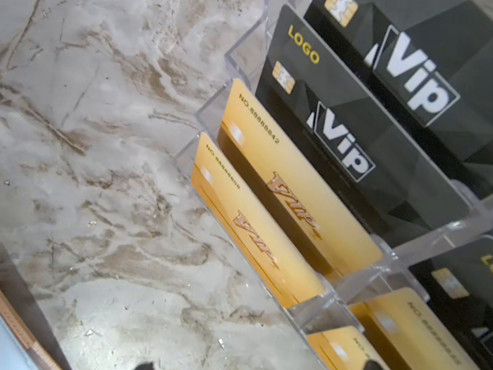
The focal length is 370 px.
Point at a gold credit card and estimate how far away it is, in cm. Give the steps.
Pixel: (241, 213)
Opposite edges: (196, 156), (307, 300)
Size in pixels = √((307 - 196)² + (300 - 156)²) = 182 px
Actual size ≈ 8.5 cm
Depth = focal length × actual size / size in pixels = 370 × 8.5 / 182 = 17.3 cm
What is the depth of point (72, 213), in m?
0.225
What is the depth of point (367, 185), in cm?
13.7
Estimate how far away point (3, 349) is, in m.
0.209
